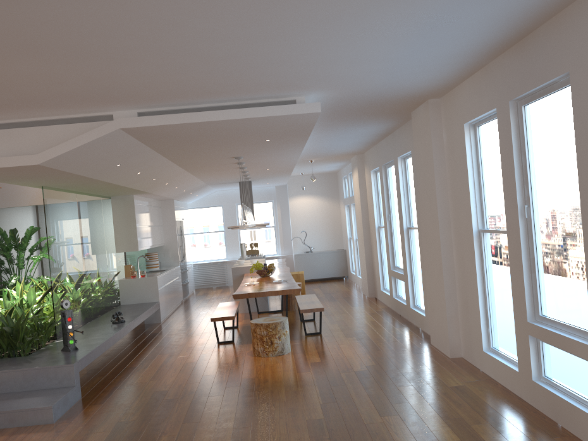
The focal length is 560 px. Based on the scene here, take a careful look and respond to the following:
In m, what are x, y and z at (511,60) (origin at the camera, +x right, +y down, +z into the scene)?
(1.61, -1.18, 4.17)

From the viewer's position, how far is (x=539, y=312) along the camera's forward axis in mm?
4201

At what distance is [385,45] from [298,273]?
8.90 meters

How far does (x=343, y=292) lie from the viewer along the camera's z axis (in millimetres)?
11658

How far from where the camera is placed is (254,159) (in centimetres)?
828

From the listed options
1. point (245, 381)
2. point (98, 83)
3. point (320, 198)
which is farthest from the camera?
point (320, 198)

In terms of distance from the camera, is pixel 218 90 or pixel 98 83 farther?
pixel 218 90

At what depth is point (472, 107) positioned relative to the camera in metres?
5.00

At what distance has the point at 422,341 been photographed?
22.0 ft

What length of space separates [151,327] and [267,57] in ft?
21.6

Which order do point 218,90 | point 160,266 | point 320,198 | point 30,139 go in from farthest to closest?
point 320,198
point 160,266
point 30,139
point 218,90

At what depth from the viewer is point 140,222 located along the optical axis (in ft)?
33.1

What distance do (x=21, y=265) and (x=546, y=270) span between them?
7920mm

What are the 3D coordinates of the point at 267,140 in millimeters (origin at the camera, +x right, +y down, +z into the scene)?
(-304, -925, 6493)

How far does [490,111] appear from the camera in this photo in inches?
183

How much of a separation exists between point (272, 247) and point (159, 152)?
8.57 meters

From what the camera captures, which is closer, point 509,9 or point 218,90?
point 509,9

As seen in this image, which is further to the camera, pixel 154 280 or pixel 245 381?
pixel 154 280

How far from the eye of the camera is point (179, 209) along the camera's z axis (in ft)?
42.3

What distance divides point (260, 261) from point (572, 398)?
772cm

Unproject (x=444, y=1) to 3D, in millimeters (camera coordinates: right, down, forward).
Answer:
(827, -1207, 3111)

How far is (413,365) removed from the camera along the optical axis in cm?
570

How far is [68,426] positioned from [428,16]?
13.9ft
